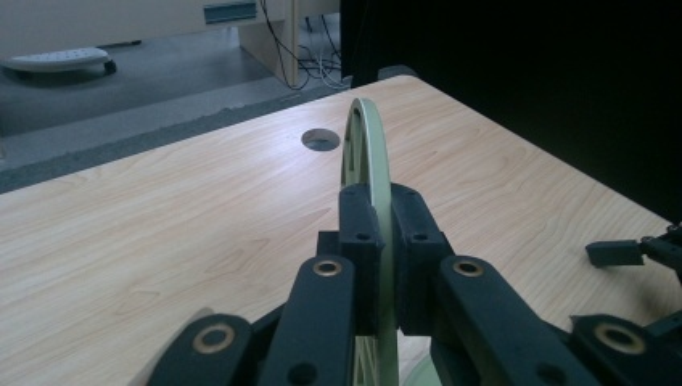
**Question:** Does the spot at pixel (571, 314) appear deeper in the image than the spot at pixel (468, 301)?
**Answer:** Yes.

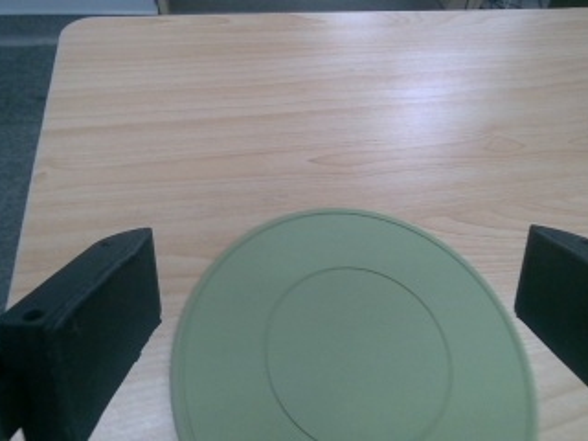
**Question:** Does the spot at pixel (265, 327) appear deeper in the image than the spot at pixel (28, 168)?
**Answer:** No.

